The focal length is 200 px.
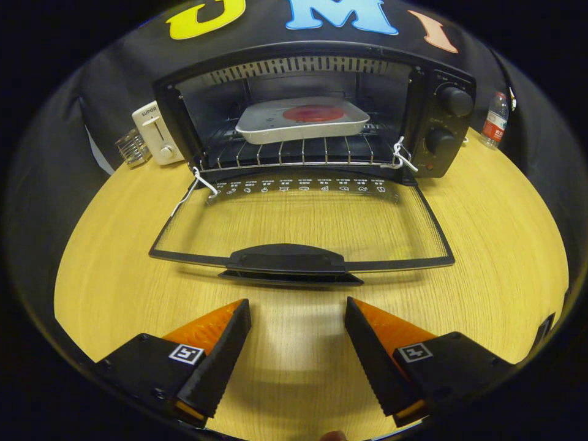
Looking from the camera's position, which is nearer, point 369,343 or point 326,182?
point 369,343

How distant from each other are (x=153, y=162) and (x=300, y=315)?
0.48 metres

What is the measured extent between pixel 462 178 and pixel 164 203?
1.530 feet

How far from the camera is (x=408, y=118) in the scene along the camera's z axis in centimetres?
15.4

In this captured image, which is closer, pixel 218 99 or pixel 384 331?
pixel 384 331

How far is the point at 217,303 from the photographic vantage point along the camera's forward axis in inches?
6.13

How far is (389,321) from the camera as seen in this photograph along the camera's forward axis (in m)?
0.10

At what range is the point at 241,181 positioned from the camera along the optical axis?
9.03 inches

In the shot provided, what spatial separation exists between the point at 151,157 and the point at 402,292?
1.917ft

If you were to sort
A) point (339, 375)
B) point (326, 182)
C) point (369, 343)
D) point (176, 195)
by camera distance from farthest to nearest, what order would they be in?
1. point (176, 195)
2. point (326, 182)
3. point (339, 375)
4. point (369, 343)

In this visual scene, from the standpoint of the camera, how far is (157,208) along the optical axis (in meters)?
0.26

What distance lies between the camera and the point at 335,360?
11.4 cm

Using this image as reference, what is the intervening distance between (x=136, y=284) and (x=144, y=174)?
0.991 ft

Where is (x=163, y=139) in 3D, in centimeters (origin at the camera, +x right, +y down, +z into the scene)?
(-23.2, -16.6, 27.3)

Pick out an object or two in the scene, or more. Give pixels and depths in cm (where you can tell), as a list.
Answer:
- white pop-up toaster [156,133]: 25.7 cm
- wire rack [302,153]
- black toaster oven [449,128]: 14.4 cm
- plastic bottle [495,119]
- small glass [131,149]
- grey tray [302,125]

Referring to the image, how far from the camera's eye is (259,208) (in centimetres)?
22.1

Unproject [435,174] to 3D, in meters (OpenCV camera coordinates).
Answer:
(0.182, -0.071, 0.207)

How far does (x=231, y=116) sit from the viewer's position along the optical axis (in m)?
0.29
